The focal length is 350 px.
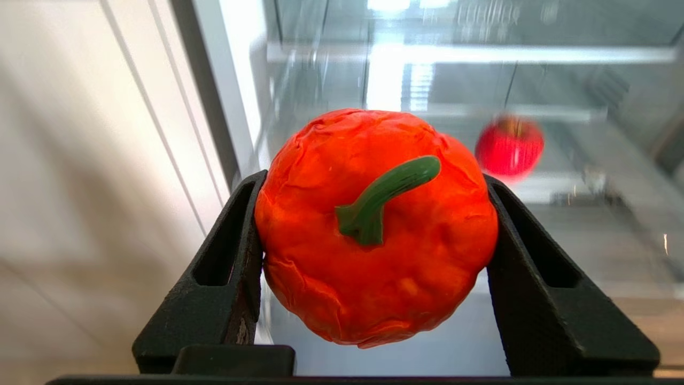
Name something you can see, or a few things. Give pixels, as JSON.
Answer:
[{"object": "orange pepper toy", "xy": [373, 225]}]

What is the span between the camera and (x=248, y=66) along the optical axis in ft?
1.384
